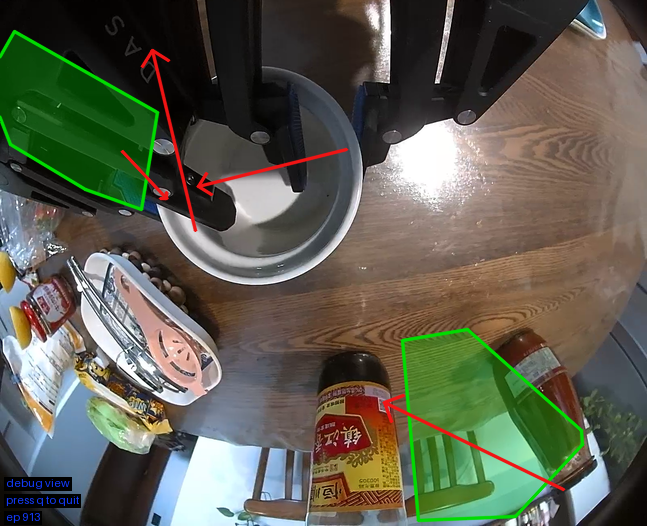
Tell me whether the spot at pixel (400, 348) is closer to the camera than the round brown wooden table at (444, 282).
no
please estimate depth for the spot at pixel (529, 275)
~6.5 in
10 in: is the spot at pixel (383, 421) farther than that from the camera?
no
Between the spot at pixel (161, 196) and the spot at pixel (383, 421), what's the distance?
~7.1 in
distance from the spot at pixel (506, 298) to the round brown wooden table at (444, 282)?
~2.9 in
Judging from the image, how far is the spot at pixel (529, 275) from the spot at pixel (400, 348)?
~5.3 in
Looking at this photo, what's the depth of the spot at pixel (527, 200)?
~5.4 in
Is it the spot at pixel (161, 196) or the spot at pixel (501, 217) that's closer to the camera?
the spot at pixel (161, 196)
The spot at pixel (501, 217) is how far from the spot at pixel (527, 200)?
~1.1 in
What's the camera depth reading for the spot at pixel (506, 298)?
~6.9 in
